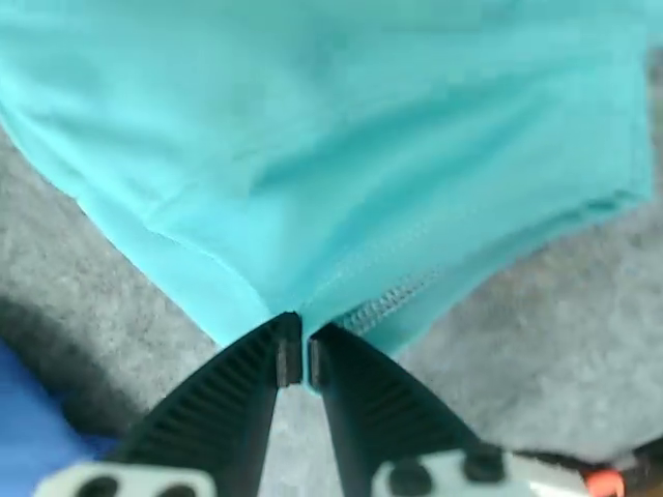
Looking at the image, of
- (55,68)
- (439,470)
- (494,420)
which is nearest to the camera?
(439,470)

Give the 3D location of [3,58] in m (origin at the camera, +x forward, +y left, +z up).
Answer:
(0.120, 0.084, 0.050)

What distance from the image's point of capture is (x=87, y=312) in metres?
0.171

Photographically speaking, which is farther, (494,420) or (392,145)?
(494,420)

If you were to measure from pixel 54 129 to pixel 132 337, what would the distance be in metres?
0.082

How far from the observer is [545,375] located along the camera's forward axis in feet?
0.675

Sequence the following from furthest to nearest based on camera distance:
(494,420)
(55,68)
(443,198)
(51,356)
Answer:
1. (494,420)
2. (51,356)
3. (443,198)
4. (55,68)

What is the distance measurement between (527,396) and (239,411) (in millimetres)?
163

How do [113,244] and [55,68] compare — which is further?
[113,244]

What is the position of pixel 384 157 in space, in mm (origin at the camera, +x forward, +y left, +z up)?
(143, -17, 28)

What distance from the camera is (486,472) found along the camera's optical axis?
75mm

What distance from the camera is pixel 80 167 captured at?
0.136 m

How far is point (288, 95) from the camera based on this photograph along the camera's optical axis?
13.2 centimetres

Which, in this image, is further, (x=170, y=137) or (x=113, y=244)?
(x=113, y=244)

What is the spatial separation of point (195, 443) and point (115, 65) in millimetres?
99

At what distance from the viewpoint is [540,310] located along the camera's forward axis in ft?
0.611

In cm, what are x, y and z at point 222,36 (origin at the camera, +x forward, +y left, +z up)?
(12.3, 2.8, 5.6)

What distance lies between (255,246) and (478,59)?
0.282 feet

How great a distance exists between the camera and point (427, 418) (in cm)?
9.0

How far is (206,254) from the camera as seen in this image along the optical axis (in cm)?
15.2

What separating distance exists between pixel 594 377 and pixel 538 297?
5.9 cm

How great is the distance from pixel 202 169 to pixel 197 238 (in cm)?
2.3

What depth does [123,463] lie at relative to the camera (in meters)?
0.077
